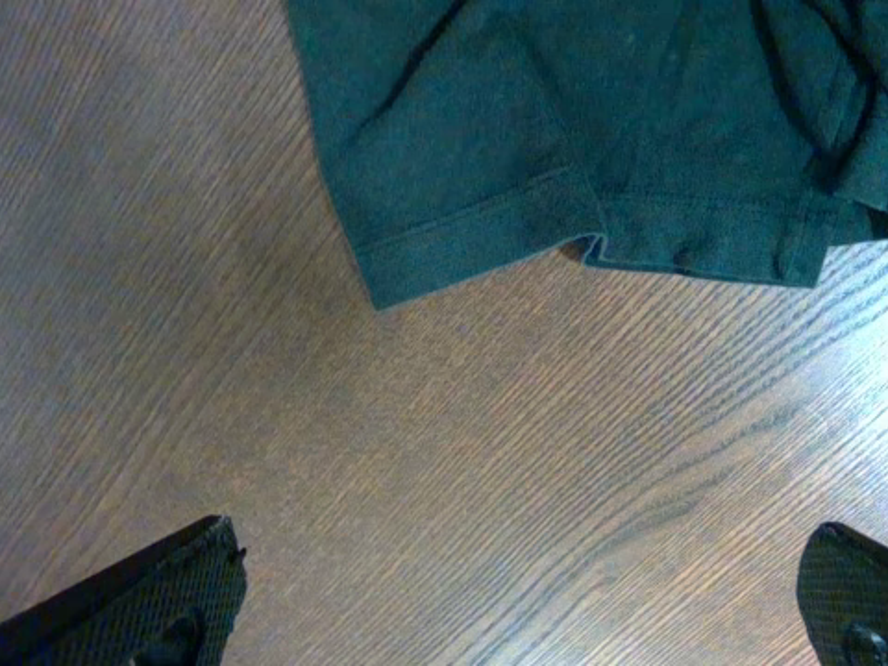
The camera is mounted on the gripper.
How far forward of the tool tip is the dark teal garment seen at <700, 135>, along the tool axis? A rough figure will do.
About 5 inches.
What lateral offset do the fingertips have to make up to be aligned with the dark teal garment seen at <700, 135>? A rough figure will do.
2 inches to the right.
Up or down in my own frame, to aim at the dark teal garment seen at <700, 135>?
Up.
